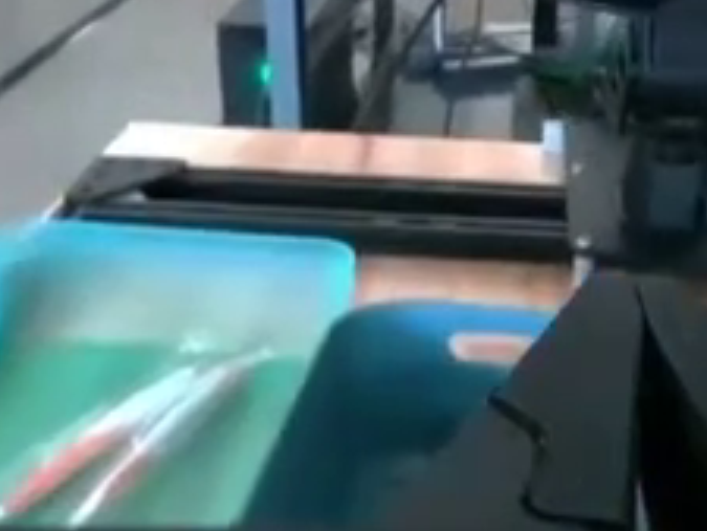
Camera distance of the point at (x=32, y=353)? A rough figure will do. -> approx. 57 cm
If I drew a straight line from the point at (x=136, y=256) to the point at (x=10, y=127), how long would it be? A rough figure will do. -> approx. 271 cm
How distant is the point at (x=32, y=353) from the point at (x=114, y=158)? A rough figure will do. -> approx. 21 cm
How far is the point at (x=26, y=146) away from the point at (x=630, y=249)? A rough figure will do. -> approx. 262 cm
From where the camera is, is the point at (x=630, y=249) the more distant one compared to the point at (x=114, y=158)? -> no
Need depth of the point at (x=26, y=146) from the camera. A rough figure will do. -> approx. 299 cm
